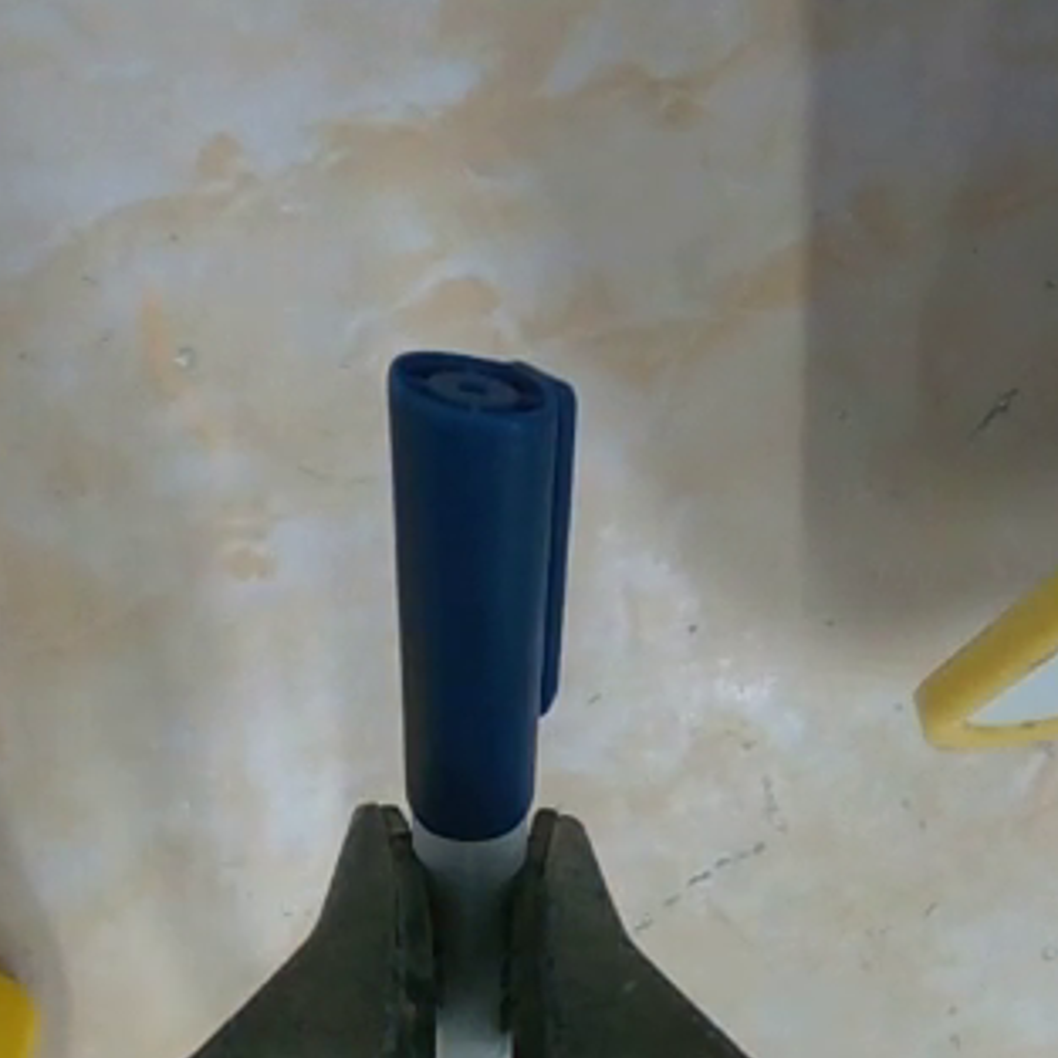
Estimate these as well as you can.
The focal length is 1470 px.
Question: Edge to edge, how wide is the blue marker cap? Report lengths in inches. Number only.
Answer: 0.5

